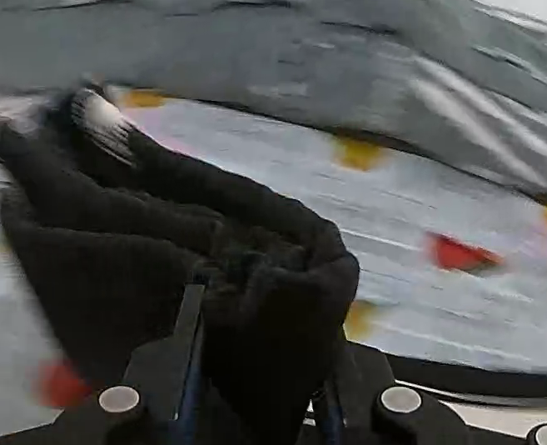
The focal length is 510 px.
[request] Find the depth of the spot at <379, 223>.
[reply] 476 millimetres.
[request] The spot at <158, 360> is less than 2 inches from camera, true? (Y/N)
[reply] N.
